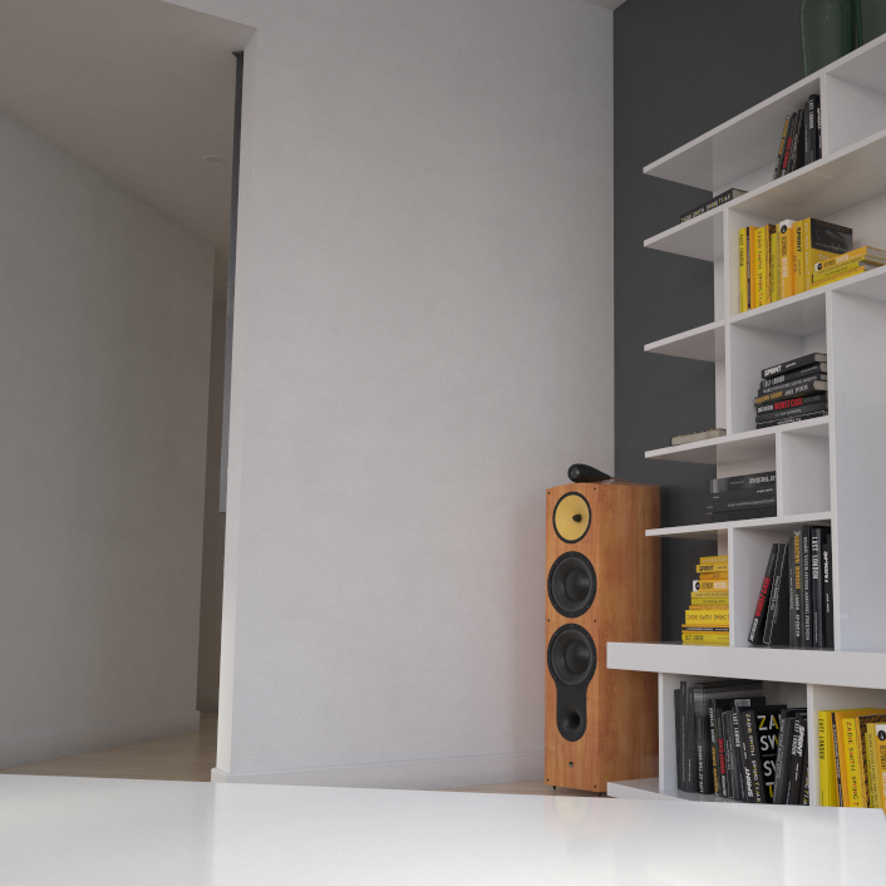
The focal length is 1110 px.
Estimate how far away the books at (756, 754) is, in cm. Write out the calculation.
Edge pixels: (757, 706), (745, 801)
Actual span ≈ 26.6 cm
Apparent span = √((757 − 745)² + (801 − 706)²) = 96 px
Depth = focal length × actual span / apparent span = 1110 × 26.6 / 96 = 307.6 cm
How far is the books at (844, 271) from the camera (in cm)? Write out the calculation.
Edge pixels: (812, 282), (885, 261)
Actual span ≈ 20.7 cm
Apparent span = √((885 − 812)² + (282 − 261)²) = 76 px
Depth = focal length × actual span / apparent span = 1110 × 20.7 / 76 = 302.3 cm
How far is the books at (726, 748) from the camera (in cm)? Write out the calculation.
Edge pixels: (737, 698), (726, 799)
Actual span ≈ 29.1 cm
Apparent span = √((737 − 726)² + (799 − 698)²) = 102 px
Depth = focal length × actual span / apparent span = 1110 × 29.1 / 102 = 316.7 cm
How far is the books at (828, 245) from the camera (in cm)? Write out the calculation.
Edge pixels: (808, 217), (808, 289)
Actual span ≈ 20.3 cm
Apparent span = 289 − 217 = 72 px
Depth = focal length × actual span / apparent span = 1110 × 20.3 / 72 = 313.0 cm
